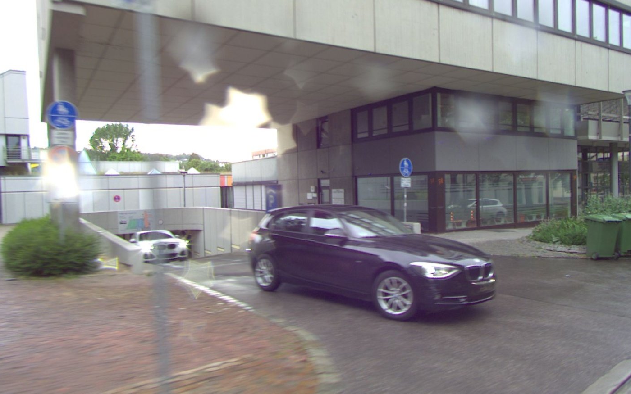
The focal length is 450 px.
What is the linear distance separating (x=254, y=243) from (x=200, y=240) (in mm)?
25380

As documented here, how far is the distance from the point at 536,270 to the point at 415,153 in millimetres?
8947

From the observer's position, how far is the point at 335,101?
19478 mm

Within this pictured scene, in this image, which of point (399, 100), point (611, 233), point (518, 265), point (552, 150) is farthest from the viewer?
point (552, 150)

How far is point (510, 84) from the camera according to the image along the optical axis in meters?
17.4

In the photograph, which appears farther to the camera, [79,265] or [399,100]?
[399,100]

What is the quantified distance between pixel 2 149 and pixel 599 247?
1580 inches

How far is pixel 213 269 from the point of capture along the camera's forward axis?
402 inches

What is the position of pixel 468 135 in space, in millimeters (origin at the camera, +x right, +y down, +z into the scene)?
(5961, -2316, 17833)

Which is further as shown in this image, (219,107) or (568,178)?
(568,178)

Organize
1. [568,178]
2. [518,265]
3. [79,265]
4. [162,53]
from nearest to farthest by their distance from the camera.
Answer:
1. [162,53]
2. [79,265]
3. [518,265]
4. [568,178]

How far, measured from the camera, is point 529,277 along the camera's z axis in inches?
346

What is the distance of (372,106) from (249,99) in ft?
18.4

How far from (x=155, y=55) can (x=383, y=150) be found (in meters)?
17.4

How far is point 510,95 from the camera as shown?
19369 mm

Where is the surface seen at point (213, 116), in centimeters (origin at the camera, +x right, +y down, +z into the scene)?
(-510, -388, 2214)

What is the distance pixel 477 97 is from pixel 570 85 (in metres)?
3.60

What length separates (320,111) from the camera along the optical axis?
22.0 metres

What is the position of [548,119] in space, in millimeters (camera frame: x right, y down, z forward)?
(10632, -3406, 20923)

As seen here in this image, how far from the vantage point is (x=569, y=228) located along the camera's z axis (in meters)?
12.9

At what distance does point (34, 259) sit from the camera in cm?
892

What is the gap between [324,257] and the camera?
6534 mm

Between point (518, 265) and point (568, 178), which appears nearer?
point (518, 265)
